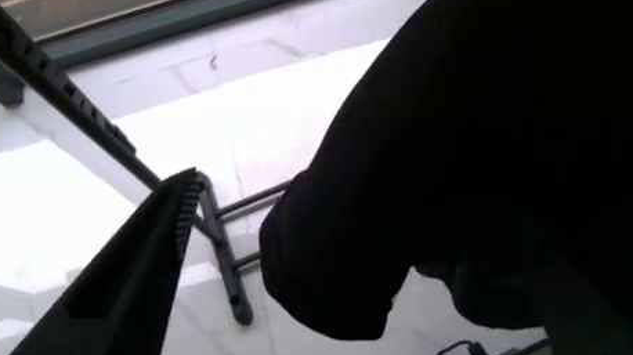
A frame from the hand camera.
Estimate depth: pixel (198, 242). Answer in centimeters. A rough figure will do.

110

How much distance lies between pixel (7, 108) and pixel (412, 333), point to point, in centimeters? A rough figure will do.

132

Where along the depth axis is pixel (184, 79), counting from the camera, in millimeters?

1321

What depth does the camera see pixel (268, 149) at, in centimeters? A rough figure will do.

120

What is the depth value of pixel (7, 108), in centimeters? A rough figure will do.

134

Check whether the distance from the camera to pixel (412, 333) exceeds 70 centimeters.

yes

